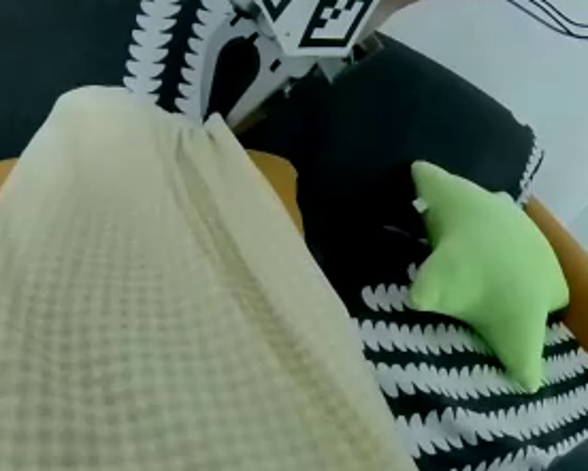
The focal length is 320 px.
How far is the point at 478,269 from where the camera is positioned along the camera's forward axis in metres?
0.365

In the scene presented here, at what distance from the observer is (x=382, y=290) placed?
16.43 inches

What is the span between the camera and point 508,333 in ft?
1.121

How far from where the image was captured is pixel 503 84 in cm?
54.6

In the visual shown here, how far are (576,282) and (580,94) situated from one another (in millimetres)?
438

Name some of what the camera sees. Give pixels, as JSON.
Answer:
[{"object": "shorts", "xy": [109, 365]}]

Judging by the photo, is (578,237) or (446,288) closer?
(446,288)

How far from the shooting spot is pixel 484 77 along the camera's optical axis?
541 mm

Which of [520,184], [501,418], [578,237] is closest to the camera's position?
[501,418]

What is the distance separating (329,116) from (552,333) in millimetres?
495

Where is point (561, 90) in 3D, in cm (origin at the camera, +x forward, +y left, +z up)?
(54.8, -50.6, 35.9)

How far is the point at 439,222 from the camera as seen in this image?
1.474ft

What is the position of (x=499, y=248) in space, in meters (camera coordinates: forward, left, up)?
(0.376, -0.264, -0.001)

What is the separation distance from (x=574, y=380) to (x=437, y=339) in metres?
0.262

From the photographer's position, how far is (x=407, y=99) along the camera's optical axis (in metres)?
0.489

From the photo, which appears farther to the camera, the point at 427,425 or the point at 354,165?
the point at 354,165

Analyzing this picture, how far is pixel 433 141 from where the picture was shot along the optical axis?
0.517m

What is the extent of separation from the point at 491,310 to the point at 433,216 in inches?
6.71
